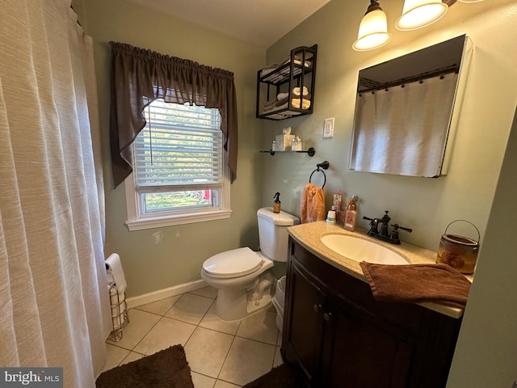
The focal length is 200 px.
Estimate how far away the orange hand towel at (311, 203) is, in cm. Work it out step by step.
Endpoints: (311, 183), (313, 222)
Physical size ~ 28.2 cm
Size in the image = sqrt((313 - 311)**2 + (222 - 183)**2) = 39 px
Depth = focal length * physical size / size in the image = 200 * 28.2 / 39 = 144.6 cm
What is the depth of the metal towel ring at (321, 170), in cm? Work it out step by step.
Endpoints: (329, 165), (320, 187)
Physical size ~ 17.5 cm
Size in the image = sqrt((329 - 320)**2 + (187 - 165)**2) = 24 px
Depth = focal length * physical size / size in the image = 200 * 17.5 / 24 = 145.8 cm
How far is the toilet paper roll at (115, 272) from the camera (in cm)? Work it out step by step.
Endpoints: (110, 254), (126, 289)
Physical size ~ 27.7 cm
Size in the image = sqrt((126 - 110)**2 + (289 - 254)**2) = 38 px
Depth = focal length * physical size / size in the image = 200 * 27.7 / 38 = 145.8 cm
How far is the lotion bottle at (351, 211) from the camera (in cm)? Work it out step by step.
Endpoints: (354, 196), (349, 231)
Physical size ~ 21.5 cm
Size in the image = sqrt((354 - 349)**2 + (231 - 196)**2) = 35 px
Depth = focal length * physical size / size in the image = 200 * 21.5 / 35 = 122.9 cm
